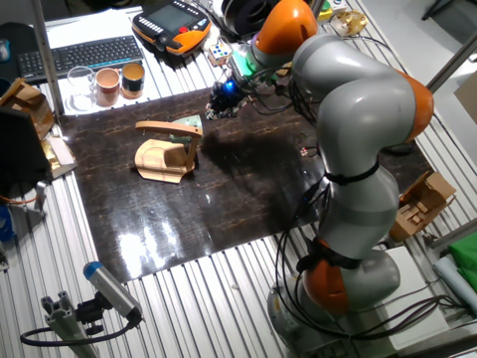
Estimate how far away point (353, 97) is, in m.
0.805
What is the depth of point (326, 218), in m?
0.967
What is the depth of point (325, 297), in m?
0.958
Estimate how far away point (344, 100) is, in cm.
81.0
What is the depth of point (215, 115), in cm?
138.3
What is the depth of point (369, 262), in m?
0.983
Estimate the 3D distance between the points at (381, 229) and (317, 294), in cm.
19.4
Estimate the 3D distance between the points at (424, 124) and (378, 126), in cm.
10.5
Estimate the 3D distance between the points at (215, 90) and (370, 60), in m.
0.538
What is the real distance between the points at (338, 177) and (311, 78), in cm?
22.7
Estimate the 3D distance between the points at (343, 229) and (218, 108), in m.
0.586
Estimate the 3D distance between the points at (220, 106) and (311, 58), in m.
0.424
